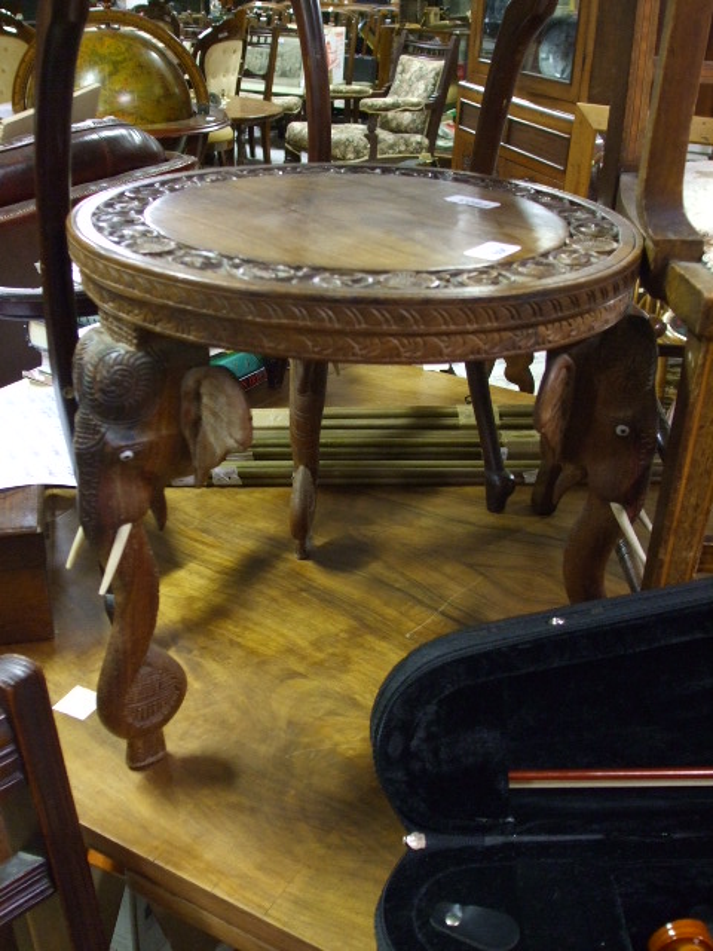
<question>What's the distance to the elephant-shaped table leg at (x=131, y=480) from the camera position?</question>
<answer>About 116.9 centimetres from the camera.</answer>
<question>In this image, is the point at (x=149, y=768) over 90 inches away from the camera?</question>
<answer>no</answer>
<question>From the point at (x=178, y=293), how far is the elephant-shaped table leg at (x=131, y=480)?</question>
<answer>Looks like 17.8 centimetres.</answer>
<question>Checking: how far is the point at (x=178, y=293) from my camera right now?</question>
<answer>Roughly 108.0 centimetres from the viewpoint.</answer>
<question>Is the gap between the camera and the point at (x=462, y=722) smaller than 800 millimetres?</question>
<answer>no</answer>
